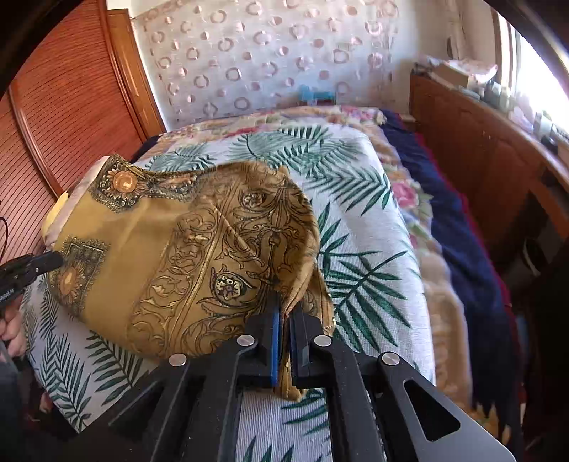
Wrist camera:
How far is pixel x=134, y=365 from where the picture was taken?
The z-distance from the camera to pixel x=134, y=365 is 5.0in.
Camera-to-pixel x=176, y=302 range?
The distance from the camera to pixel x=176, y=302 is 4.9in.
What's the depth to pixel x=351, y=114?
Seen from the camera, pixel x=351, y=114 lies at a depth of 39.6in.
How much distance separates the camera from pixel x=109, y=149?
Looking through the camera, pixel x=109, y=149 is about 31.8in away.
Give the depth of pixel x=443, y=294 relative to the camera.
By my estimate, pixel x=443, y=294 is 14.8in from the camera.
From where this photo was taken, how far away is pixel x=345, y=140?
The estimated depth of pixel x=345, y=140 from the camera is 11.6in.
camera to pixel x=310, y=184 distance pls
The estimated depth of pixel x=310, y=184 from the camera is 9.4in.
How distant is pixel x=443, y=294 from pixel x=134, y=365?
Measured point to point, pixel x=134, y=365 and pixel x=443, y=294 are 21.0in apart.
